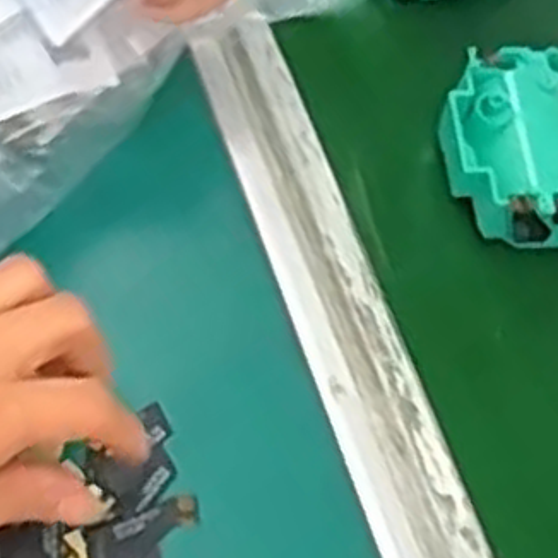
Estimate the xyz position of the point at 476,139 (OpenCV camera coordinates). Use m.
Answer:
(0.078, -0.055, 0.464)

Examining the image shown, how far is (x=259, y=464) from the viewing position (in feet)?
1.373

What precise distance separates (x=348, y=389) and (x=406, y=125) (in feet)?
0.407

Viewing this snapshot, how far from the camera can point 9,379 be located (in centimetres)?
33.7

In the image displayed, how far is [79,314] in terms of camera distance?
36.3cm

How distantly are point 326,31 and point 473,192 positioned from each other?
104mm

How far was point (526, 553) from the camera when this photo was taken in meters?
0.445

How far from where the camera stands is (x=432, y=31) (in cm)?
52.2

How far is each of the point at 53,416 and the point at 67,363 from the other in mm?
30

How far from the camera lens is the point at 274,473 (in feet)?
1.371

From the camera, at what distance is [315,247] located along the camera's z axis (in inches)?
18.18

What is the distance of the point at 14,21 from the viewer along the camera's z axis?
1.483 feet

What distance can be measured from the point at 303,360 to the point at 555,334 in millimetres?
106

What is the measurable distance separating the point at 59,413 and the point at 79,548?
70mm

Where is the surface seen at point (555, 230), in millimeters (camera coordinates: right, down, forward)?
(109, -20, 468)

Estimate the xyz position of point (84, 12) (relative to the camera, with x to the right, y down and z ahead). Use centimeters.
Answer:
(-7.3, -10.0, 42.8)

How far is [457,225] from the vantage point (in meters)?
0.476
